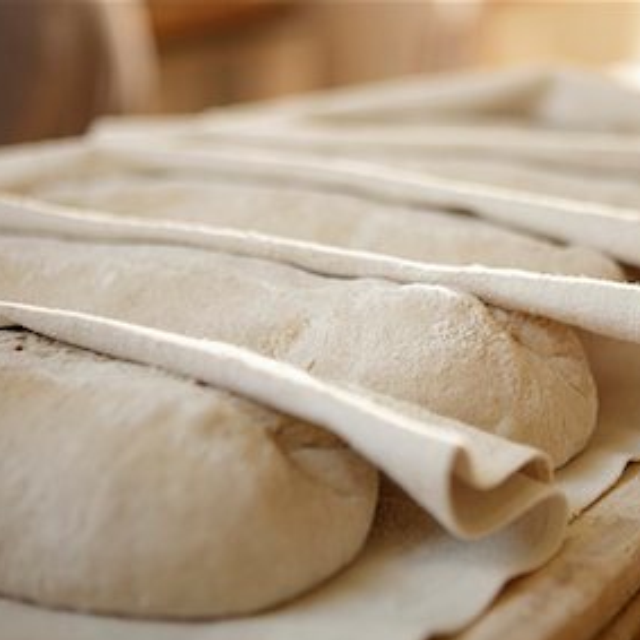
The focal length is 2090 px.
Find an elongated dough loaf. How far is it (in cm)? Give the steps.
Location: (324, 218)
Edge pixels: (26, 191), (618, 267)
Span in pixels = √((618 − 26)² + (267 − 191)²) = 597 px
Real span ≈ 29.0 cm
Depth = focal length × real span ÷ span in pixels = 2090 × 29.0 ÷ 597 = 101.5 cm
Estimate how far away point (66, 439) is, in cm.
77.0
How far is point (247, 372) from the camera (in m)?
0.785
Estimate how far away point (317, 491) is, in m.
0.778
